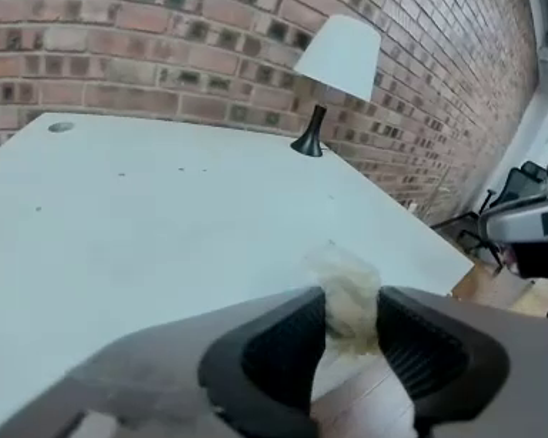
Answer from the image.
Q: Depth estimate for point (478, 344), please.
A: Around 3.8cm.
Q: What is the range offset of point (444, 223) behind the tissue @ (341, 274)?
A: Around 180.5cm.
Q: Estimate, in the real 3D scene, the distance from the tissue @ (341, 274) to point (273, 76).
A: Around 59.2cm.
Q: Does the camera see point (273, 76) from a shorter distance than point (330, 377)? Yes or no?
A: No.
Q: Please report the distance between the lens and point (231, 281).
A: Around 22.5cm.
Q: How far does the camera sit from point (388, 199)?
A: Around 46.0cm.
